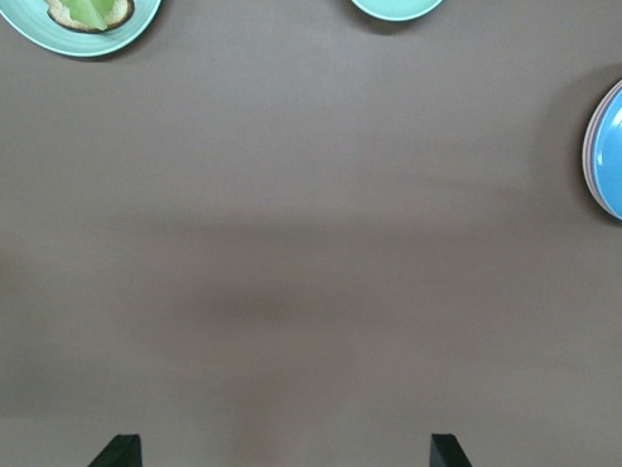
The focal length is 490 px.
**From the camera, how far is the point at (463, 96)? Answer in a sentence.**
From where the picture was taken, the point at (463, 96) is about 0.588 m away.

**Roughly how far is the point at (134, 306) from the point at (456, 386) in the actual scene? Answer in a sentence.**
The direct distance between the point at (134, 306) and the point at (456, 386) works out to 0.457 m.

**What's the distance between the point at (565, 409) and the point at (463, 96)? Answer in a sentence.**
Taking depth into account, the point at (565, 409) and the point at (463, 96) are 0.472 m apart.

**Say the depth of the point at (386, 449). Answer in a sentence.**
Along the camera's viewing axis, the point at (386, 449) is 0.701 m out.

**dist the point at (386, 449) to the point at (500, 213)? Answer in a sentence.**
The actual distance between the point at (386, 449) and the point at (500, 213) is close to 0.376 m.

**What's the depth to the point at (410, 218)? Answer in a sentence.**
Looking through the camera, the point at (410, 218) is about 0.621 m away.

